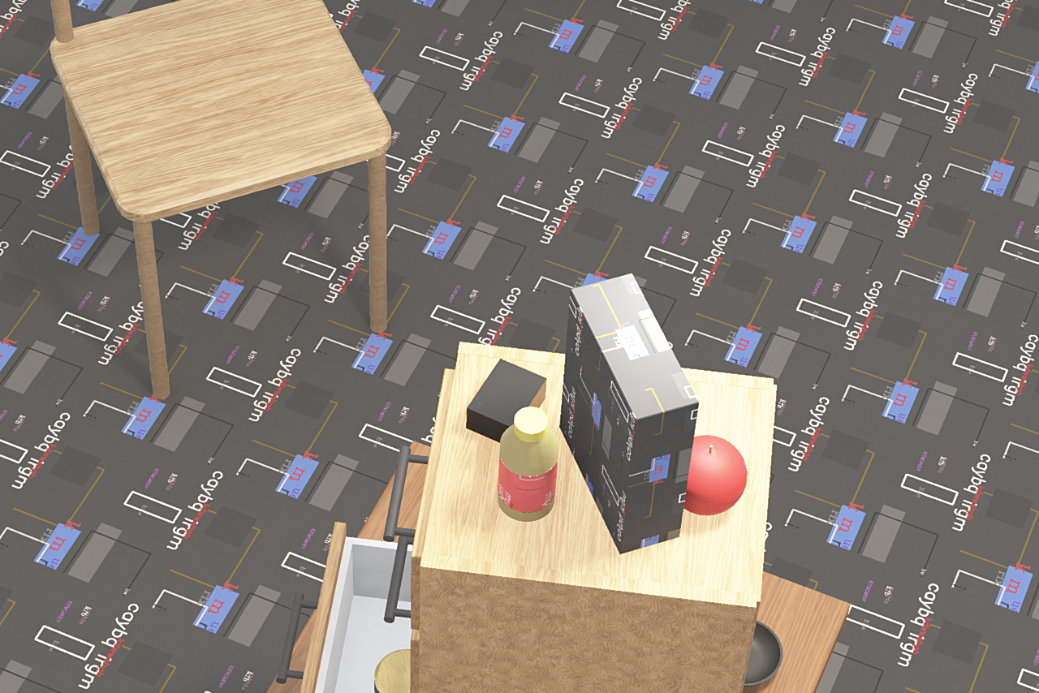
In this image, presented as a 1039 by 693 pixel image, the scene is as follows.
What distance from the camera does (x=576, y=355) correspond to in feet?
7.69

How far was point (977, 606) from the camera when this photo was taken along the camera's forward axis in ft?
13.23

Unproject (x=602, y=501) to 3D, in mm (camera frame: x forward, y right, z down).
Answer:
(2386, 77, 143)

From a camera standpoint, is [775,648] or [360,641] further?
[775,648]

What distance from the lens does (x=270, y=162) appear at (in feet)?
12.94

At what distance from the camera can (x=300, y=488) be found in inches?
162.51

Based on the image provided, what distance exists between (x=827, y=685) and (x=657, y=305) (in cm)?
77.9

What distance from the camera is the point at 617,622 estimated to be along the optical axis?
2.39 metres

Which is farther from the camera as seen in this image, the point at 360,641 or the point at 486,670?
the point at 360,641

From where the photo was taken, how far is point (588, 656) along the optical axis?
244.4 cm

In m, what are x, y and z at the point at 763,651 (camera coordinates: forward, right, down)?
(2.996, 0.282, 0.352)

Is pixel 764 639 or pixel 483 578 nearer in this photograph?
pixel 483 578

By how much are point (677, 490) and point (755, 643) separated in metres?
0.72

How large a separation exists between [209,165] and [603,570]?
5.677ft

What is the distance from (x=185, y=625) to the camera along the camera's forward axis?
12.986 feet

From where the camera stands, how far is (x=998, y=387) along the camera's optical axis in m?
4.31

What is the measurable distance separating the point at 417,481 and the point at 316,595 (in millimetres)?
912

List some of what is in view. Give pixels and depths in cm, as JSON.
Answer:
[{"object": "block", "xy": [504, 398], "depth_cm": 244.5}]
